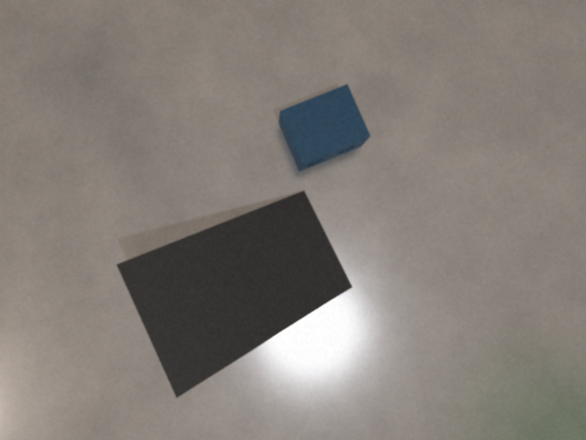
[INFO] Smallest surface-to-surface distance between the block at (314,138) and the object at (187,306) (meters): 0.019 m
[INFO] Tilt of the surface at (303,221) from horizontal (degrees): 33°
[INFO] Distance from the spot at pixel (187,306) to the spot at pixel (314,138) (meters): 0.188 m
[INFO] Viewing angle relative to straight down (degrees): 7°
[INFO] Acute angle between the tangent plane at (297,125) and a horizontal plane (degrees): 0°
